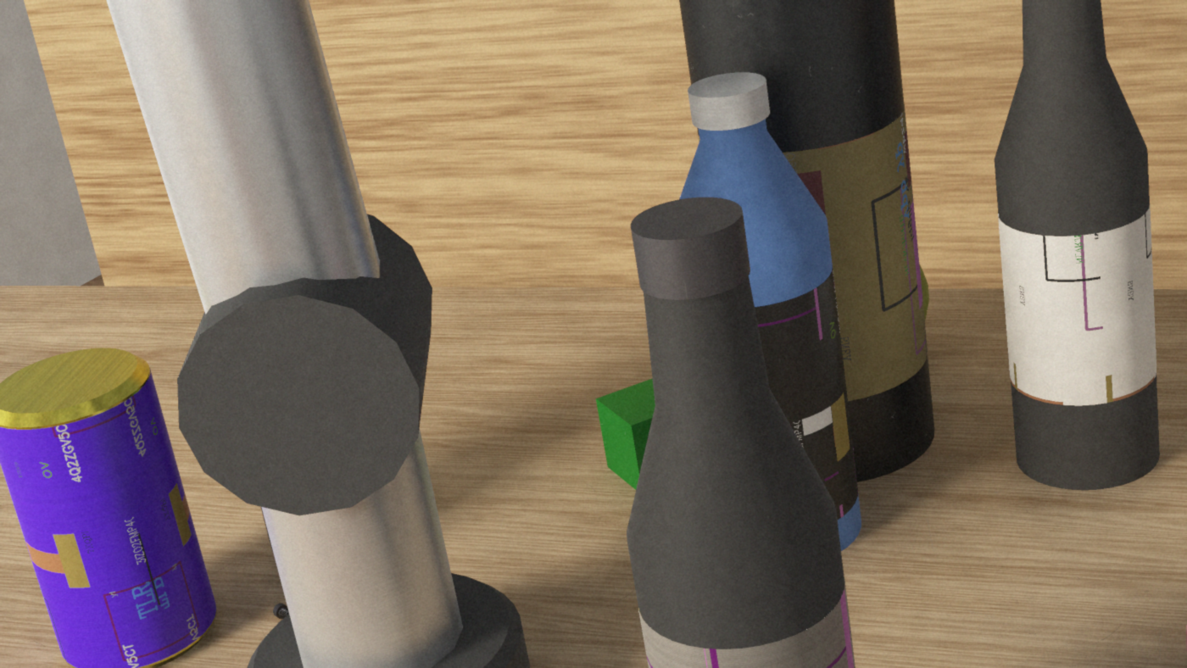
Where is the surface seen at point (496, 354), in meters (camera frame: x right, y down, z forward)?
(-0.052, 0.011, 1.011)

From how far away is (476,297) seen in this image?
108.9 cm

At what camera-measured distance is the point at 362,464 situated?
0.62 m

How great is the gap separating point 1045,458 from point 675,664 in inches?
12.30

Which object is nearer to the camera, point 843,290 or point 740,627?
point 740,627

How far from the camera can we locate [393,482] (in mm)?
652

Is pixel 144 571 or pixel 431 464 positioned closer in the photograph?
pixel 144 571

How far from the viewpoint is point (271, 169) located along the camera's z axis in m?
0.60

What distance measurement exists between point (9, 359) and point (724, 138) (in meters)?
0.57

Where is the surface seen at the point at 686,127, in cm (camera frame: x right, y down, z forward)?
(6.1, -13.5, 123.8)

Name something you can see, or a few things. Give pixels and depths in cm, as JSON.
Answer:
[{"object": "can", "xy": [103, 509], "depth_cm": 74.1}]

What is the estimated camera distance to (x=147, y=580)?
2.489 ft

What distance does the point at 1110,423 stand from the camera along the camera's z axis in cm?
77.6

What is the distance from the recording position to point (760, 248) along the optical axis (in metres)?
0.71

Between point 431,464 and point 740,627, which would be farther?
point 431,464

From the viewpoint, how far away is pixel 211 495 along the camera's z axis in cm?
91.2

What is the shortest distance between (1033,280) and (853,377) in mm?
90

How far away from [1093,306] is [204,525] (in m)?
0.42
